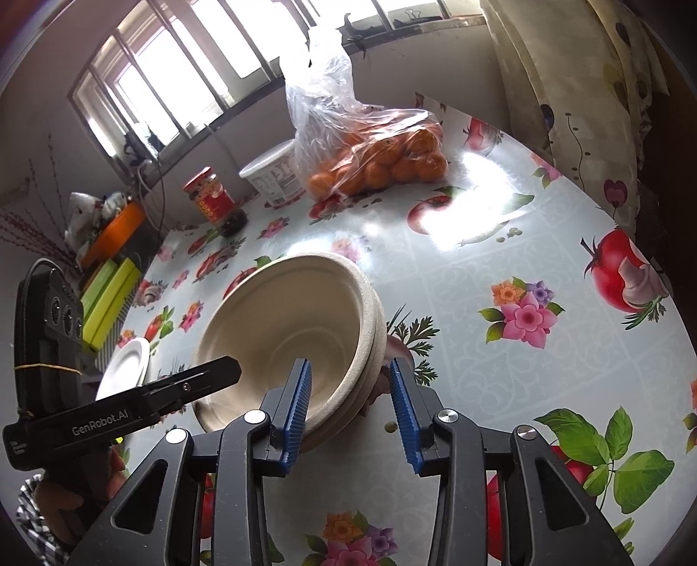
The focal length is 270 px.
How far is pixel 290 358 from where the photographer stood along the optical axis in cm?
19.0

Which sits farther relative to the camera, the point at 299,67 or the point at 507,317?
the point at 299,67

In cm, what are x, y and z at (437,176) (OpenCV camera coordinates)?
(10.5, -14.1, 28.1)

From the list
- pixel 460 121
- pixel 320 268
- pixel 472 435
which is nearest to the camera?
pixel 472 435

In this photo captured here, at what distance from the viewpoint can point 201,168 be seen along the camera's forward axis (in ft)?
1.901

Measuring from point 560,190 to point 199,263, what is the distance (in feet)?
1.873

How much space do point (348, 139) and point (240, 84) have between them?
0.466 meters

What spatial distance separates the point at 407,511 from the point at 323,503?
2.03 inches

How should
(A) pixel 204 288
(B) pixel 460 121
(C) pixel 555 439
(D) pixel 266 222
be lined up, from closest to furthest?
1. (C) pixel 555 439
2. (B) pixel 460 121
3. (A) pixel 204 288
4. (D) pixel 266 222

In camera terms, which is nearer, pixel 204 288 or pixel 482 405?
pixel 482 405

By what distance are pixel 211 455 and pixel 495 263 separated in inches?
8.21

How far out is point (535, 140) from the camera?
40.4 cm

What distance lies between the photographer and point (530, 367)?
0.415 feet

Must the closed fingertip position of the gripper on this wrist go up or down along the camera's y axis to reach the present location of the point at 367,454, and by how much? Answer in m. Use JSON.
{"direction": "down", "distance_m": 0.057}

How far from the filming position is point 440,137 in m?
0.294

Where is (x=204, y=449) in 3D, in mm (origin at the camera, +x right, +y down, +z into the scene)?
(-43, 46, 63)

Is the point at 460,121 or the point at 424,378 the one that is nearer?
the point at 424,378

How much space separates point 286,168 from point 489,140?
313 millimetres

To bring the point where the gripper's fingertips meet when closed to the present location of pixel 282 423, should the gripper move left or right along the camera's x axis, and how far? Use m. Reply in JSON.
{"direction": "left", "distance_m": 0.021}

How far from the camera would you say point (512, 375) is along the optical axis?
0.424 feet

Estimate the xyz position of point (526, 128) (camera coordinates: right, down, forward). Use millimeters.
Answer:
(391, -367, 402)

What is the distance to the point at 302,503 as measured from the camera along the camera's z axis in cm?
13.1

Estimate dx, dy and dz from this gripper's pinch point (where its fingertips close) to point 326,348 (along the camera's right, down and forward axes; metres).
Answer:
(-0.016, -0.001, 0.051)

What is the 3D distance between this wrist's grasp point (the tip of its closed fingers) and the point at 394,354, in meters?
0.055

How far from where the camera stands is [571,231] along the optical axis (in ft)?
0.518

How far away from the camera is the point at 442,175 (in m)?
0.277

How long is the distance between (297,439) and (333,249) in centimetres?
23.0
